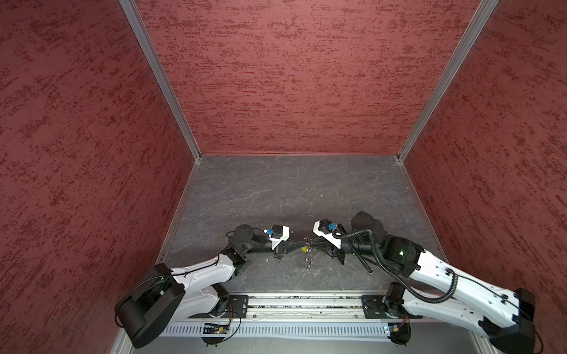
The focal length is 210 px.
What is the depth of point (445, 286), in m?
0.48
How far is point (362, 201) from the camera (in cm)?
104.9
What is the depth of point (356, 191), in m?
1.09
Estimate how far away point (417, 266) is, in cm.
48.4
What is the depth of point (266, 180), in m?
1.12
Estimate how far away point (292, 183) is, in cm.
111.4
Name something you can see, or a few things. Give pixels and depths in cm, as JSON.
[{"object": "aluminium front rail", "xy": [352, 305], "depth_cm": 76.6}]
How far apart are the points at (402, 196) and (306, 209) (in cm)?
49.2
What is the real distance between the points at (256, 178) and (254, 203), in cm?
14.9
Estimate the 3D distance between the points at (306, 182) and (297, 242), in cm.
50.1
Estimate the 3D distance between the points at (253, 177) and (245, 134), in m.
0.24
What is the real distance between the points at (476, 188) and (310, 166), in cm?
70.7
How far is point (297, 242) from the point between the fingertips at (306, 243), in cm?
3.2
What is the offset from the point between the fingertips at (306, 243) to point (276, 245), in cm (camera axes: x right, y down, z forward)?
-9.1, -0.9, -5.0
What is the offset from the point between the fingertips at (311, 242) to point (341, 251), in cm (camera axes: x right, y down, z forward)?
7.4, 0.0, -7.7
